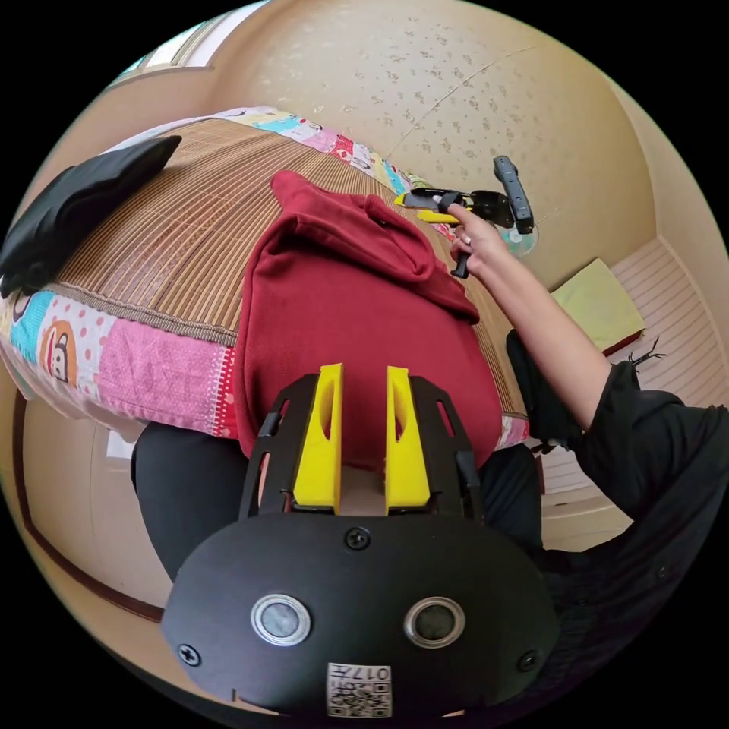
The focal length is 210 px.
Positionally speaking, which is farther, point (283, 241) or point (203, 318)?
point (283, 241)

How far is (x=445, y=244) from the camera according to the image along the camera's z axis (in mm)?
795

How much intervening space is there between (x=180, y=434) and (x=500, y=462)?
657 mm

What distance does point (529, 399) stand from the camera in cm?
58.6

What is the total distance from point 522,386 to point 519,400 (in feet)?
0.268

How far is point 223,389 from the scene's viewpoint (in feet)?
0.525

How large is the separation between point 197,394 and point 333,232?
0.244m

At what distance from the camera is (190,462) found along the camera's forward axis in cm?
13.9

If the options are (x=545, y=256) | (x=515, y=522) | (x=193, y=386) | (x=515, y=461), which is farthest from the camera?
(x=545, y=256)

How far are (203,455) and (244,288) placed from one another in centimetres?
16.1

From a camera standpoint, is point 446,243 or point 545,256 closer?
point 446,243

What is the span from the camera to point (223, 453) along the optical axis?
0.164m

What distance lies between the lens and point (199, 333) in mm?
154

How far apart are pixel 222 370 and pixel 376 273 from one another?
258mm

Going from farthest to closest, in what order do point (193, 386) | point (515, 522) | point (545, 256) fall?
point (545, 256)
point (515, 522)
point (193, 386)

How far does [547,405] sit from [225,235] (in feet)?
2.824

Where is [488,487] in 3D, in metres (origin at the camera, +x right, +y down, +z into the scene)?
(0.305, 0.290, 0.444)

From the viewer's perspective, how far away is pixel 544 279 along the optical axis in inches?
75.72

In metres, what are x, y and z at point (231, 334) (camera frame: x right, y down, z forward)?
(-0.124, -0.035, 0.171)

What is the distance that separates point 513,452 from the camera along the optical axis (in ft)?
1.669

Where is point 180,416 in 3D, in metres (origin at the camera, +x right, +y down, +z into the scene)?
(-0.161, 0.038, 0.140)

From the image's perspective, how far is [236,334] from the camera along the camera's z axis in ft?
0.568

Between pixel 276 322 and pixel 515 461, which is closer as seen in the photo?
pixel 276 322
